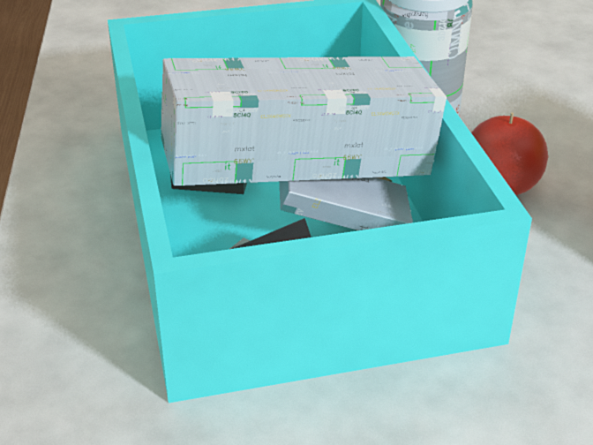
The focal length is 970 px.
Estimate the camera's range to the box located at (298, 118).
[1] 72.4 cm
[2] 106.0 cm
-> [1]
Compute the depth of the spot at (176, 147) in camera coordinates.
[1] 71.2 cm
[2] 34.4 cm
-> [1]
Estimate the extra distance from the camera to the spot at (325, 3) compared with the spot at (265, 129).
[1] 35.0 cm
[2] 22.0 cm
-> [2]
Say the depth of the spot at (395, 218).
[1] 111.0 cm
[2] 158.3 cm
[3] 77.8 cm
-> [3]
